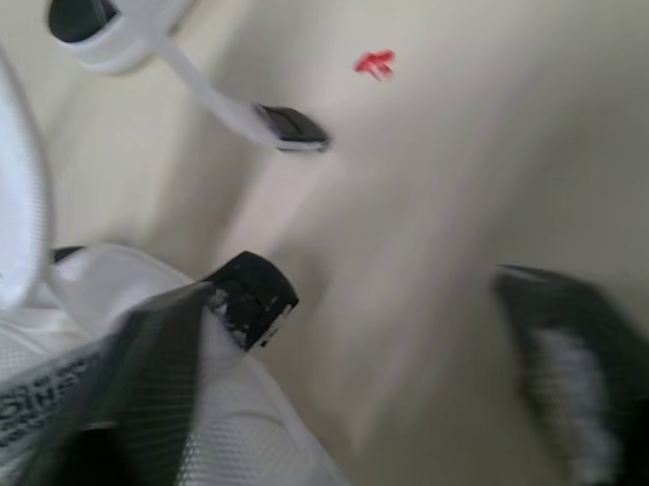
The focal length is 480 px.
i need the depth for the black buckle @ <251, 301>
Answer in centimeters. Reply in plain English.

The range from the camera to the black buckle @ <251, 301> is 11.1 centimeters.

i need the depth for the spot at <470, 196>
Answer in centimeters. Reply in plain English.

The range from the camera to the spot at <470, 196> is 11.1 centimeters.

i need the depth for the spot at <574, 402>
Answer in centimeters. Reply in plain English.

The range from the camera to the spot at <574, 402> is 7.1 centimeters.

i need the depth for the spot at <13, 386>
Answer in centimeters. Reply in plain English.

The range from the camera to the spot at <13, 386> is 8.6 centimeters.

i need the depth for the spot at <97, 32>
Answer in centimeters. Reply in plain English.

The range from the camera to the spot at <97, 32> is 20.1 centimeters.

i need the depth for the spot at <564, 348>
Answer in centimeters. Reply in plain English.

The range from the camera to the spot at <564, 348> is 7.3 centimeters.

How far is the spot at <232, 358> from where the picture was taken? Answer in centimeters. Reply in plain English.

The spot at <232, 358> lies at roughly 10.4 centimeters from the camera.

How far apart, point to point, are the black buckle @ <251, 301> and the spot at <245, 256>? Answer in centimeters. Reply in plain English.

The vector from the black buckle @ <251, 301> to the spot at <245, 256> has a length of 1.3 centimeters.

